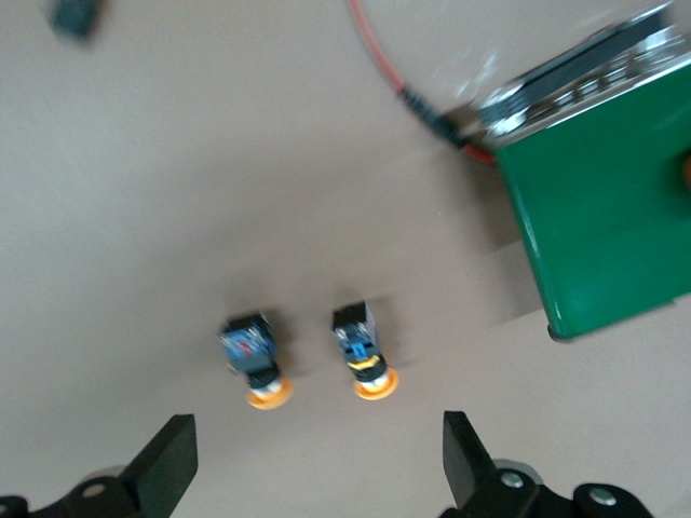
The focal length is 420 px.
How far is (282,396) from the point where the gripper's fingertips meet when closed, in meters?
0.21

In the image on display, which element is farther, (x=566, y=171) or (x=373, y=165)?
(x=373, y=165)

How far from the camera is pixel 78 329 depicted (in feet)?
1.18

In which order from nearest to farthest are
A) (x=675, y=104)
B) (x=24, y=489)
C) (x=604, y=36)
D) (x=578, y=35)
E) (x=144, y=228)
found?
1. (x=675, y=104)
2. (x=604, y=36)
3. (x=578, y=35)
4. (x=144, y=228)
5. (x=24, y=489)

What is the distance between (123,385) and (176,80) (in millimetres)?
276

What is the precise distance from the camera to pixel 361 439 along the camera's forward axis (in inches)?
16.64

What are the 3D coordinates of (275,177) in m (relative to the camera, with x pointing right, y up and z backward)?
(-0.054, 0.064, -0.308)

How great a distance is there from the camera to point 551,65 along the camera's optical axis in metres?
0.25

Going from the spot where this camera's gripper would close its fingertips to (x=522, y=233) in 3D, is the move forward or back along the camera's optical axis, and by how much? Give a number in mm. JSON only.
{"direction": "forward", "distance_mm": 104}

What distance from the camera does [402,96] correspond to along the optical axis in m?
0.29

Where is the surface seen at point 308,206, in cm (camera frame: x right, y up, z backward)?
(-3.1, 4.3, -31.9)

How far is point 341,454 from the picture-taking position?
43.1 centimetres

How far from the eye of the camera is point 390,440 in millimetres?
424

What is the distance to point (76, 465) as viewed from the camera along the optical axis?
42.7 centimetres

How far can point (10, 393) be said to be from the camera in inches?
15.17

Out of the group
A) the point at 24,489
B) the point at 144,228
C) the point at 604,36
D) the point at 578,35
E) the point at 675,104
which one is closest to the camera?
the point at 675,104

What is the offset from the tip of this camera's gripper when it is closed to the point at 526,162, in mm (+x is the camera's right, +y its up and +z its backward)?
(113, 121, -77)

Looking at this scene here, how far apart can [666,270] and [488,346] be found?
0.15 m

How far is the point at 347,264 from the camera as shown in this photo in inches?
13.41

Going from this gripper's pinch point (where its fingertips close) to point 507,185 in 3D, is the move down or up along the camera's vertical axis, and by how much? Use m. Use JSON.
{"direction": "up", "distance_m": 0.110}

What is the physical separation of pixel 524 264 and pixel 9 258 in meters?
0.41

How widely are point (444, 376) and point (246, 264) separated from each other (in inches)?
8.19

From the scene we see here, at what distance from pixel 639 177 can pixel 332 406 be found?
0.31 m

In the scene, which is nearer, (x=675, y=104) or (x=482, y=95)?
(x=675, y=104)

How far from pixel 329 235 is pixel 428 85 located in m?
0.13

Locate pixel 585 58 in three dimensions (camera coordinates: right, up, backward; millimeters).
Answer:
(134, 116, -234)

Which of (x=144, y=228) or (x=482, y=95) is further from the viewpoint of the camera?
(x=144, y=228)
